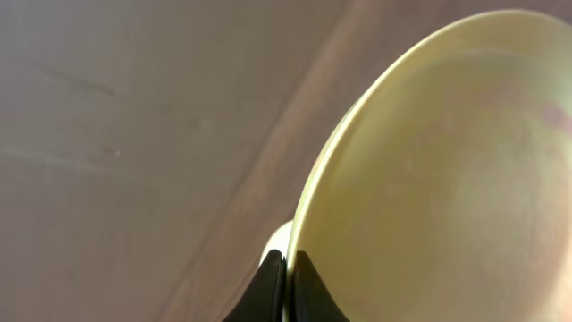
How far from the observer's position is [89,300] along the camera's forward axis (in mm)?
633

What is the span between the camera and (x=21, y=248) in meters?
0.50

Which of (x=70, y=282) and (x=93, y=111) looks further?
(x=70, y=282)

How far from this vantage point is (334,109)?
1.406 feet

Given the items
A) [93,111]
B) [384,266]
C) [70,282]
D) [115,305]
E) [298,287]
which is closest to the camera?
[298,287]

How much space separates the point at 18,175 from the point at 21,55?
18.7 cm

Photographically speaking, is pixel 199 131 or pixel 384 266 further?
pixel 199 131

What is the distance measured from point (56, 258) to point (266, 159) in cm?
43.7

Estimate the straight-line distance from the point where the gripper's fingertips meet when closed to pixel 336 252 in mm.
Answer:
20

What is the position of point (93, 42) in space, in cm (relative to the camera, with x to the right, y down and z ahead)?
(-25.1, -15.5, 37.2)

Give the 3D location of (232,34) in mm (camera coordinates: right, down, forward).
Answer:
(-81, -189, 430)

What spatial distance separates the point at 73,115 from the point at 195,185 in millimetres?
227

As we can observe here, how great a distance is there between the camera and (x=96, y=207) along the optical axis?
0.51m

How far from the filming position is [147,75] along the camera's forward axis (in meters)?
0.42

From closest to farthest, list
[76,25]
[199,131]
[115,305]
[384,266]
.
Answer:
[384,266] < [76,25] < [199,131] < [115,305]

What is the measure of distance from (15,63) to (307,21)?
1.299ft

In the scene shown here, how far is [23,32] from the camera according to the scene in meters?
0.34

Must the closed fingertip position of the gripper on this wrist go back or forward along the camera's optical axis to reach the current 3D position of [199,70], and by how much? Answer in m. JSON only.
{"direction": "forward", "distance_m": 0.347}

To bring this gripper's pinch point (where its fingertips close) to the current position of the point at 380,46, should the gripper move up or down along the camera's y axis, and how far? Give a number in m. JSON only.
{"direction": "up", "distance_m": 0.189}

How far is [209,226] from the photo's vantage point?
637mm

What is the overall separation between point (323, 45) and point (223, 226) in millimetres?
401

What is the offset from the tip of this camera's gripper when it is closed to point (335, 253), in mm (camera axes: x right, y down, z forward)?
(18, -1, 8)

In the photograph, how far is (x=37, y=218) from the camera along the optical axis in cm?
48.0

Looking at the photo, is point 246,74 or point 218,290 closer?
point 246,74

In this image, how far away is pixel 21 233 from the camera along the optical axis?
19.08 inches

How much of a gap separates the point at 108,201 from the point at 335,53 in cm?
46.5

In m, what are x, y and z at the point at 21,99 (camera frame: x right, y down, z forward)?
(-0.350, -0.082, 0.378)
